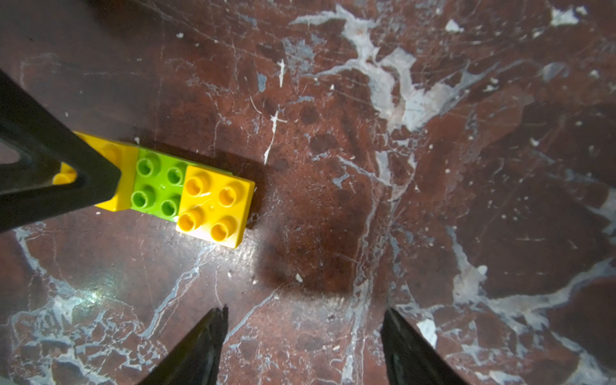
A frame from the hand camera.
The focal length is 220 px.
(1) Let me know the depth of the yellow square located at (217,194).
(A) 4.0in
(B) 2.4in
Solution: A
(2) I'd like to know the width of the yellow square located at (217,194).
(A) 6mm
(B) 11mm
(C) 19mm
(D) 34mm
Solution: D
